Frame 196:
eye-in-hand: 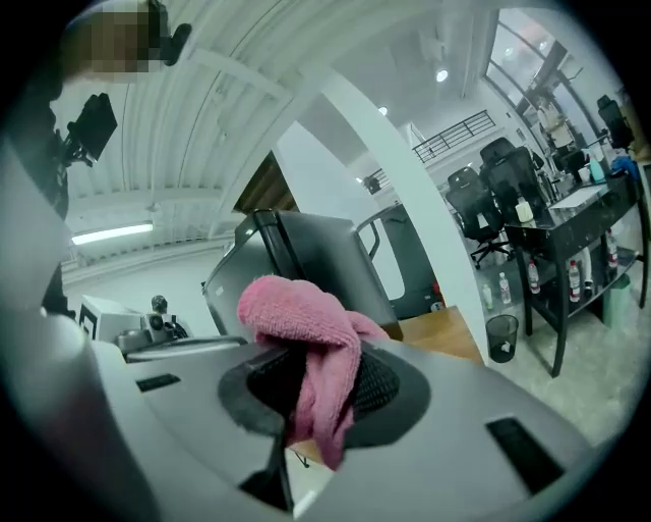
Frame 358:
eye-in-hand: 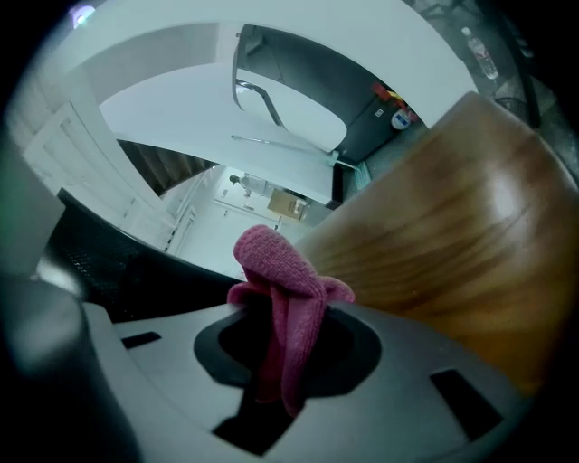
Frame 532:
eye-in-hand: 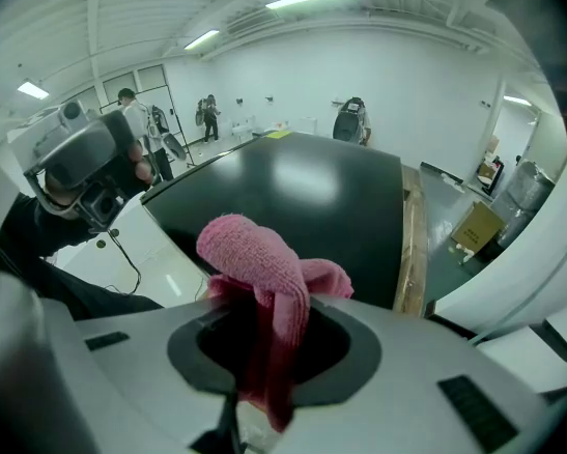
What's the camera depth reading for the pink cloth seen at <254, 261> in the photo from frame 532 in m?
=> 0.07
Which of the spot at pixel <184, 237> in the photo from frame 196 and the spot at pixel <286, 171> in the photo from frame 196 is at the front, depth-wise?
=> spot at pixel <286, 171> in the photo from frame 196
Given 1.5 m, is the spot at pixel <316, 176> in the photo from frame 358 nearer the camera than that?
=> Yes.
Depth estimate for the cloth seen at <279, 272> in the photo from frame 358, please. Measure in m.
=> 0.07
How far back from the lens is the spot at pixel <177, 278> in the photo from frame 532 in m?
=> 1.48
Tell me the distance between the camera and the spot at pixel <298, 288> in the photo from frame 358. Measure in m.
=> 0.07
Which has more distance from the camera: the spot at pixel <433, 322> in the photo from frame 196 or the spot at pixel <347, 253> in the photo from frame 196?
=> spot at pixel <433, 322> in the photo from frame 196
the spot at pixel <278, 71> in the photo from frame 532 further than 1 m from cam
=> Yes.
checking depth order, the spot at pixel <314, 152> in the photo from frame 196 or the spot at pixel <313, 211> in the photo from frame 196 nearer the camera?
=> spot at pixel <313, 211> in the photo from frame 196
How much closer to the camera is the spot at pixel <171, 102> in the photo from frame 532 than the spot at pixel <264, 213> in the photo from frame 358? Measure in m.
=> 2.13
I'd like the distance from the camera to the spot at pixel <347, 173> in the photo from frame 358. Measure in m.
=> 1.09
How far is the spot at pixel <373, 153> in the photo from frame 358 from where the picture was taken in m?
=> 0.81
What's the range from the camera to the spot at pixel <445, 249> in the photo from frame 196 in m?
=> 0.75
